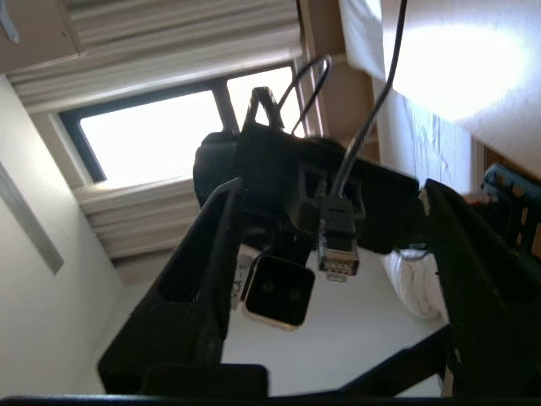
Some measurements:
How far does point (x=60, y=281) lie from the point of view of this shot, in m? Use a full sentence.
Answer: The estimated depth of point (x=60, y=281) from the camera is 2.63 m.
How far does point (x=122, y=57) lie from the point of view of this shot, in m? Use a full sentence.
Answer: The estimated depth of point (x=122, y=57) from the camera is 2.49 m.
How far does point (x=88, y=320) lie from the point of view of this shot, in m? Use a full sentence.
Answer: The estimated depth of point (x=88, y=320) from the camera is 2.83 m.
